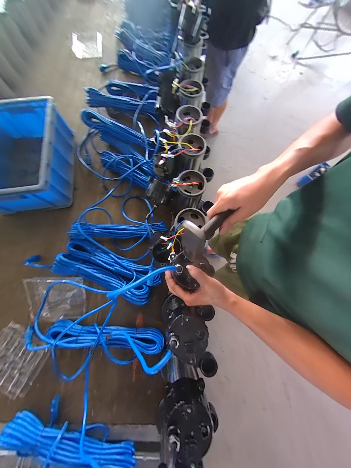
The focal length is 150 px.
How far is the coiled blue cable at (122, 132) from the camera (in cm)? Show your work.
Edge pixels: (80, 115), (154, 149)
Physical size ≈ 35.4 cm
Size in pixels = √((154 - 80)² + (149 - 115)²) = 81 px
Depth = focal length · physical size / size in pixels = 150 · 35.4 / 81 = 65.6 cm
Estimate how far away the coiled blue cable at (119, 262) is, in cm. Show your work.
Edge pixels: (69, 240), (160, 283)
Physical size ≈ 35.0 cm
Size in pixels = √((160 - 69)² + (283 - 240)²) = 101 px
Depth = focal length · physical size / size in pixels = 150 · 35.0 / 101 = 52.0 cm
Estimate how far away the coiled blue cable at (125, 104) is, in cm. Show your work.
Edge pixels: (85, 97), (155, 111)
Physical size ≈ 33.4 cm
Size in pixels = √((155 - 85)² + (111 - 97)²) = 71 px
Depth = focal length · physical size / size in pixels = 150 · 33.4 / 71 = 70.6 cm
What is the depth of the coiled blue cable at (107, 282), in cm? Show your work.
Edge pixels: (54, 260), (148, 297)
Physical size ≈ 34.3 cm
Size in pixels = √((148 - 54)² + (297 - 260)²) = 101 px
Depth = focal length · physical size / size in pixels = 150 · 34.3 / 101 = 50.9 cm
